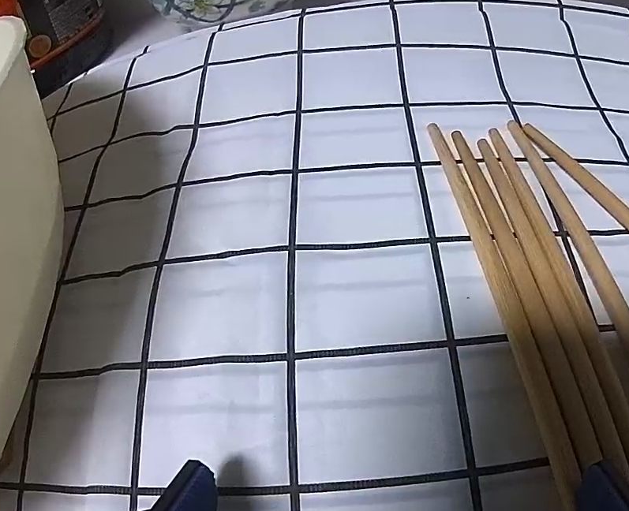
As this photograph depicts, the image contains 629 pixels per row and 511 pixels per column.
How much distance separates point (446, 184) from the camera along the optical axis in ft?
0.570

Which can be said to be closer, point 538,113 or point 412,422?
point 412,422

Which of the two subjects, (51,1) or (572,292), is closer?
(572,292)

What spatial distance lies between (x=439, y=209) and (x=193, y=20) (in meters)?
0.187

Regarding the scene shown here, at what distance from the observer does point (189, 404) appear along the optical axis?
0.438ft

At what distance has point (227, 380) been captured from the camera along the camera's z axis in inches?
5.38

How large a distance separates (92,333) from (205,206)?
2.46 inches

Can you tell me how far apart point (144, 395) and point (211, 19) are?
20.7cm

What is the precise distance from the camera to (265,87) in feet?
0.715

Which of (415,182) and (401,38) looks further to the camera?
(401,38)

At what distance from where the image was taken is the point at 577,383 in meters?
0.119

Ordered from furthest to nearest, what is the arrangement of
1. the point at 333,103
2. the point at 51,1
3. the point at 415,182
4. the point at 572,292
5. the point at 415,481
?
the point at 51,1 → the point at 333,103 → the point at 415,182 → the point at 572,292 → the point at 415,481

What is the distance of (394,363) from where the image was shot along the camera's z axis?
0.133m

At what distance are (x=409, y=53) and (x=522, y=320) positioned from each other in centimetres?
14.6

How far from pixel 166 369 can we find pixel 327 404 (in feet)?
0.168

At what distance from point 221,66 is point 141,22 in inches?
6.03

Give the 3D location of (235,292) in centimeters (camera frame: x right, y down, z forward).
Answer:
(-2.6, 1.1, 15.5)

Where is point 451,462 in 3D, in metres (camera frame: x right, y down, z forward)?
(0.035, 0.053, 0.114)

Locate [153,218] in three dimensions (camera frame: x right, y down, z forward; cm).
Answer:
(-6.3, -1.6, 18.1)

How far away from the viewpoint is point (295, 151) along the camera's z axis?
194mm

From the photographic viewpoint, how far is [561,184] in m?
0.169

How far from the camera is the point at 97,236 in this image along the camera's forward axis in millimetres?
181

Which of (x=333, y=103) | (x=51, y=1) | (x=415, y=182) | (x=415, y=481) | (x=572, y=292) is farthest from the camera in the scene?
(x=51, y=1)
